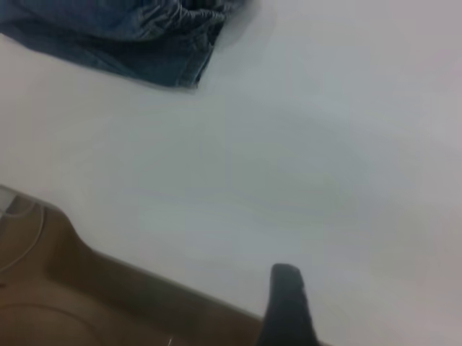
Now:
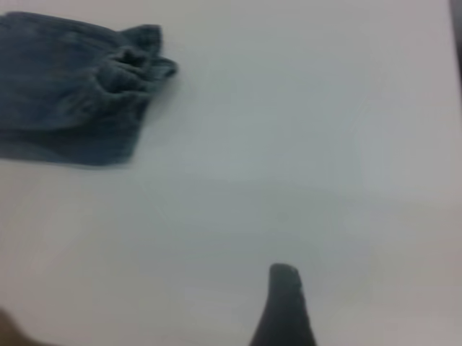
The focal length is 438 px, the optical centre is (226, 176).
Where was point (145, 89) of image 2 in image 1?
[222, 10]
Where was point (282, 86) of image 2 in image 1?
[371, 27]
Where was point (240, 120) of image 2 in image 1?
[317, 58]
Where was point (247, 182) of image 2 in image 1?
[313, 128]
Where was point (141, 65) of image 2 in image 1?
out of view
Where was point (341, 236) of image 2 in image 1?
[403, 200]
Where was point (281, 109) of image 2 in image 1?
[365, 54]
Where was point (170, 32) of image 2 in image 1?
out of view
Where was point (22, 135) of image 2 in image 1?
[93, 41]
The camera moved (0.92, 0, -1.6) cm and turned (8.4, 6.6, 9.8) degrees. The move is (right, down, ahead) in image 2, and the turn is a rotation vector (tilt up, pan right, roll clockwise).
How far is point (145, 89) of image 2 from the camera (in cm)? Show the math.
In image 1: (222, 10)
Lens distortion: small
With the camera's turn undone = (222, 10) rotated by (-8.4, -6.6, -9.8) degrees = (151, 86)
Shift in x = 151 - 145 = 6 px, too small to triangulate
Depth ≈ 48.8 cm
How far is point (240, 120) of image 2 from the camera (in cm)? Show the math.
In image 1: (317, 58)
Lens distortion: small
With the camera's turn undone = (317, 58) rotated by (-8.4, -6.6, -9.8) degrees = (249, 117)
Shift in x = 249 - 240 = 9 px, too small to triangulate
Depth ≈ 52.9 cm
